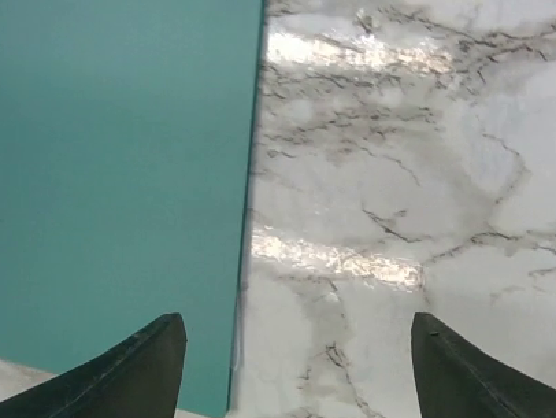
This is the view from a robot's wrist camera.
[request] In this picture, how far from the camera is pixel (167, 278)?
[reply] about 289 mm
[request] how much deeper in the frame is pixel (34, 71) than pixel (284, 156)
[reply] about 55 mm
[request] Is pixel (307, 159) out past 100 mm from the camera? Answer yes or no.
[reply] yes
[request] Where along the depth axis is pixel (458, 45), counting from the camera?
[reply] about 214 mm
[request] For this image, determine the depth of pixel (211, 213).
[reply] about 271 mm
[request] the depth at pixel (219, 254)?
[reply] about 273 mm
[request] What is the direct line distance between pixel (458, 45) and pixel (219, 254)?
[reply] about 146 mm
